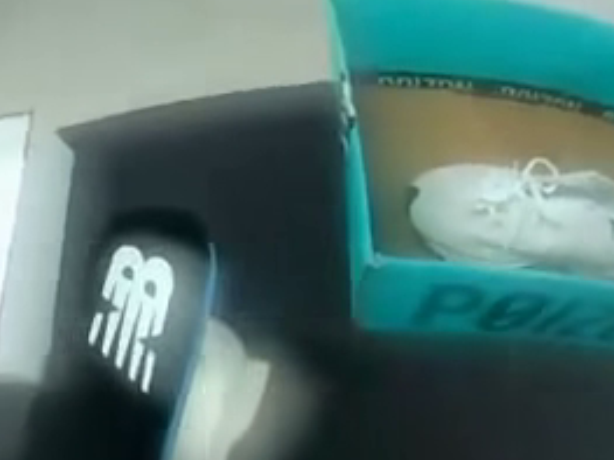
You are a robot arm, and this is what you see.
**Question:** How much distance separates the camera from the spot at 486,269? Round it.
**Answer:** 31cm

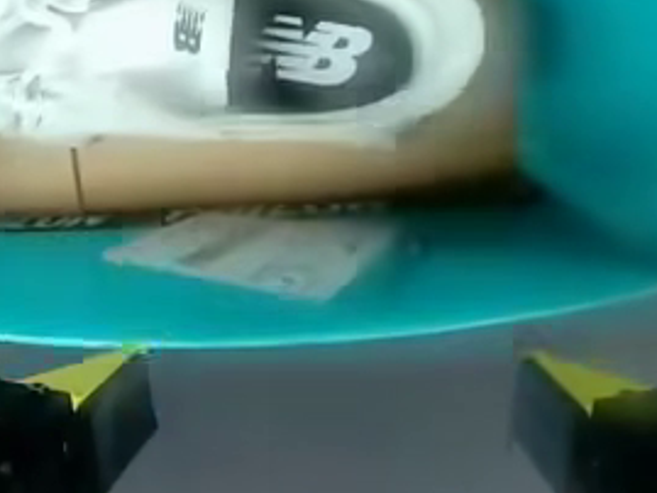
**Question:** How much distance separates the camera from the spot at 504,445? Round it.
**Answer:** 36cm

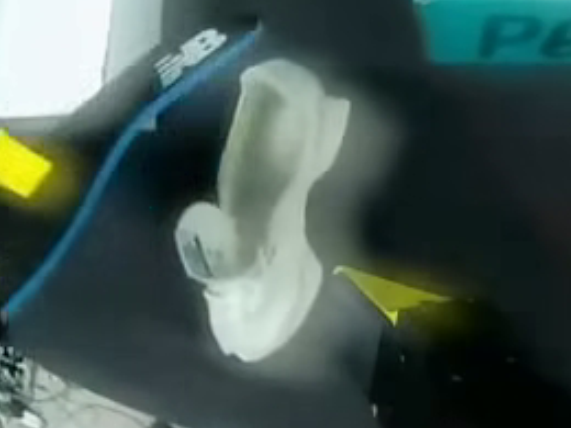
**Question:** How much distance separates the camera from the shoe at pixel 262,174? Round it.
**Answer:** 39cm

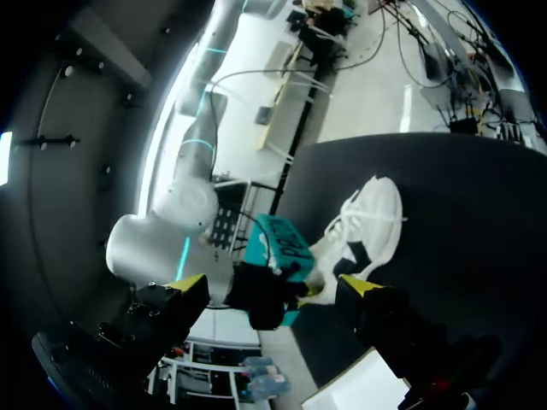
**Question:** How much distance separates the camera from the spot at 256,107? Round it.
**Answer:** 287cm

